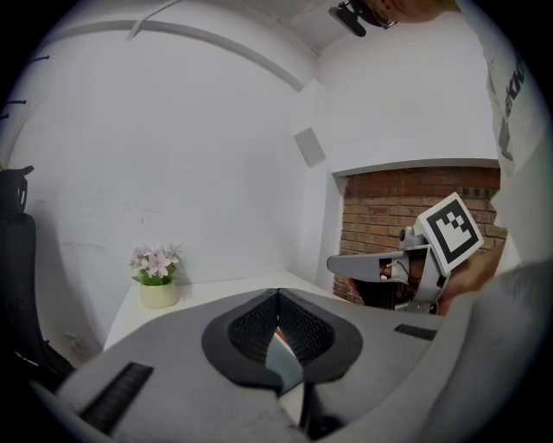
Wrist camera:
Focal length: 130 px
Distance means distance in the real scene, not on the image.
straight-line distance the spot at pixel (387, 168) to the spot at pixel (174, 152) = 107 centimetres
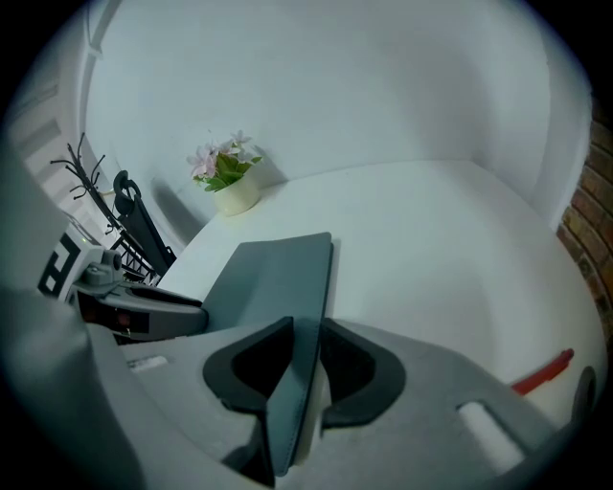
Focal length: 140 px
straight-line distance the spot at pixel (340, 331) to the spot at pixel (388, 284) = 7 centimetres
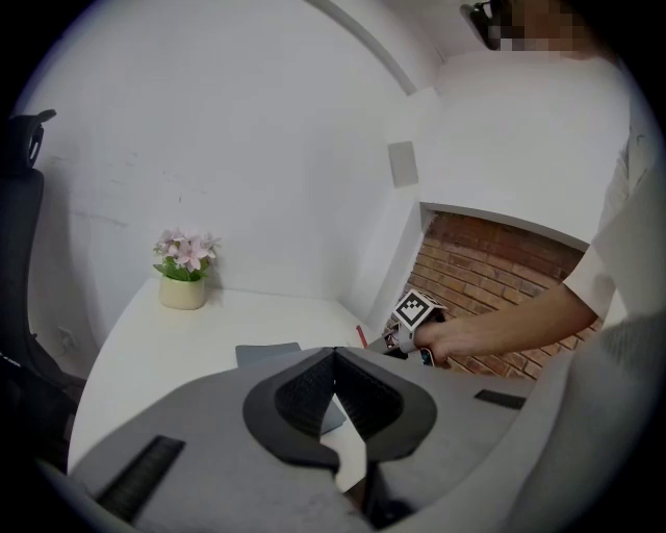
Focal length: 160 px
straight-line distance the spot at pixel (230, 363) to the spot at pixel (392, 276) = 80 centimetres
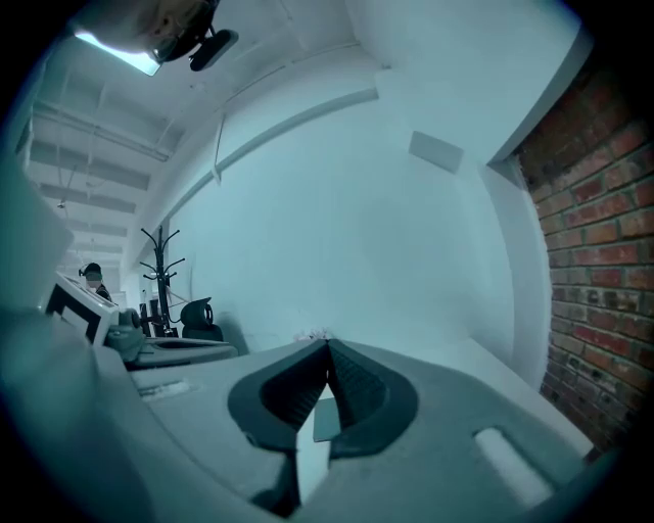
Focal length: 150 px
straight-line distance the spot at pixel (444, 188) to the spot at pixel (412, 310) = 57 centimetres
